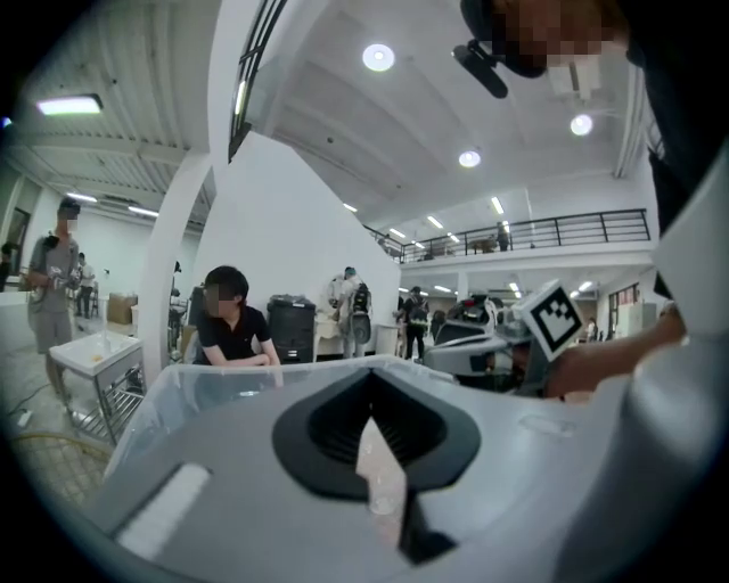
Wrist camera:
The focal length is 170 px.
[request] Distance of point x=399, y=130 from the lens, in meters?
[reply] 4.062 meters
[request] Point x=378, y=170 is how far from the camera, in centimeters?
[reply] 573.5 centimeters
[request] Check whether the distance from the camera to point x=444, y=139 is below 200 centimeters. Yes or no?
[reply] No
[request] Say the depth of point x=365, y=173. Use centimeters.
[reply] 599.2 centimeters
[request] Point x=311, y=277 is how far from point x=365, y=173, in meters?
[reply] 5.350 meters
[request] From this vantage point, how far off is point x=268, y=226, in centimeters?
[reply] 235.5 centimeters
